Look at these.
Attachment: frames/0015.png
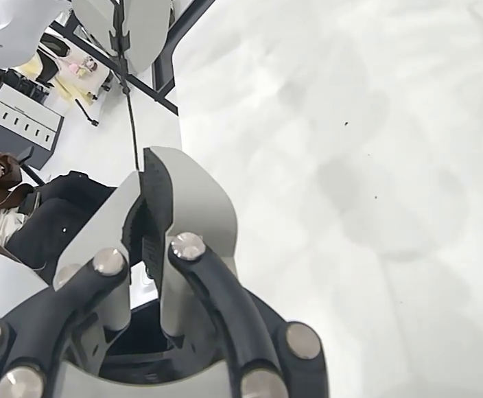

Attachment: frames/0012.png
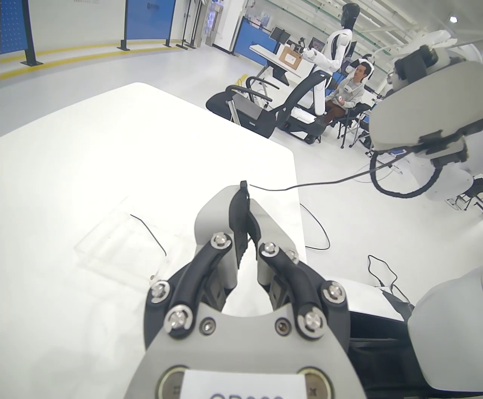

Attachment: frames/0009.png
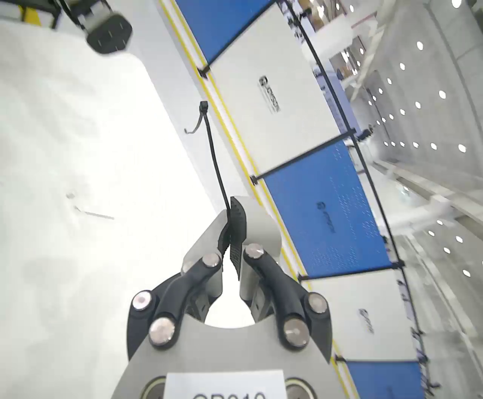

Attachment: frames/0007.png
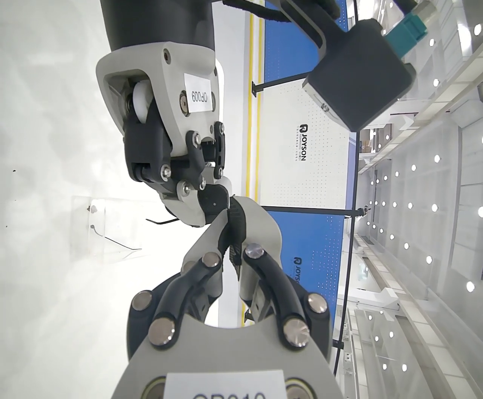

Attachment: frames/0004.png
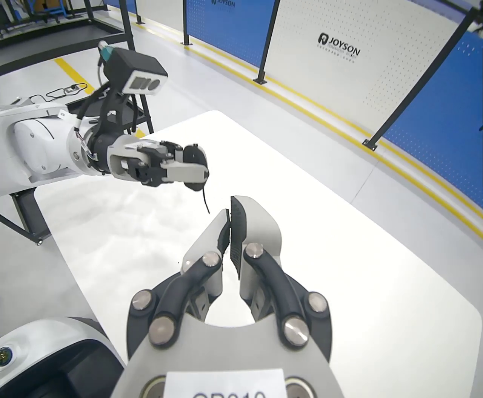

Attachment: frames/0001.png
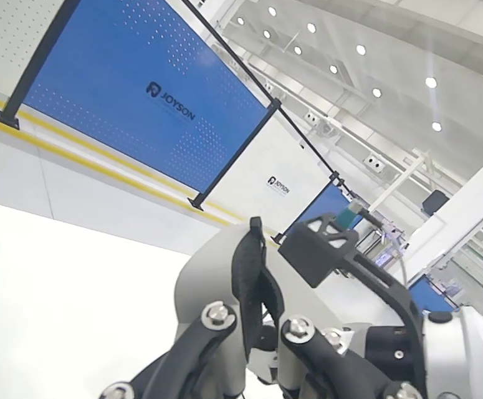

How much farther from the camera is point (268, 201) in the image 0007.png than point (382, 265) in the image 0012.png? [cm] 61.2 cm.
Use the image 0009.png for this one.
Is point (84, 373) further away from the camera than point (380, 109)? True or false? False.
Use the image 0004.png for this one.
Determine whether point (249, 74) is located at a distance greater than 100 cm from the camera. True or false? True.
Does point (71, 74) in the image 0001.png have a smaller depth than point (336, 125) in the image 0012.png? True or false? True.
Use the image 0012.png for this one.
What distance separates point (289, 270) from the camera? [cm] 7.7 cm.
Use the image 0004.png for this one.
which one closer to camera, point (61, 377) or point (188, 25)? Point (61, 377).
